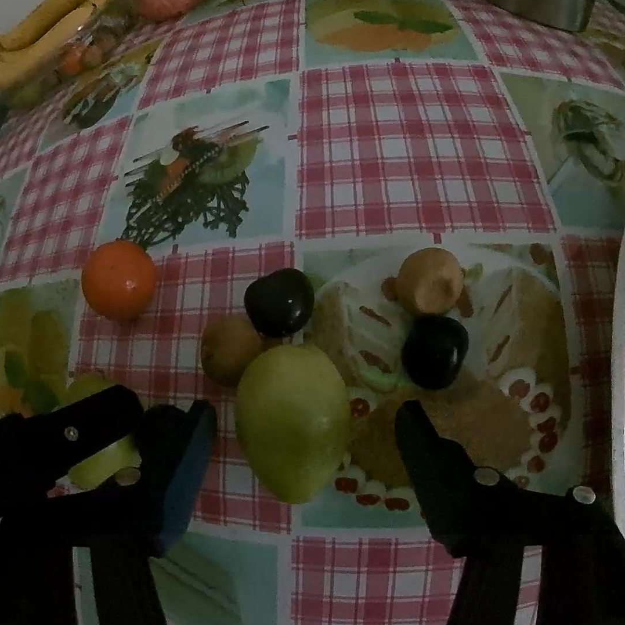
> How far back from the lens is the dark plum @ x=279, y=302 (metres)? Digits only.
0.132
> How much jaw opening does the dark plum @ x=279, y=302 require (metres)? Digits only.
0.027
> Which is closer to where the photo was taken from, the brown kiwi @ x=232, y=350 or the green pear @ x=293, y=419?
green pear
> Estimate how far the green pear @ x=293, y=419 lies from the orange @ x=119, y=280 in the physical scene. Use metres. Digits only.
0.099
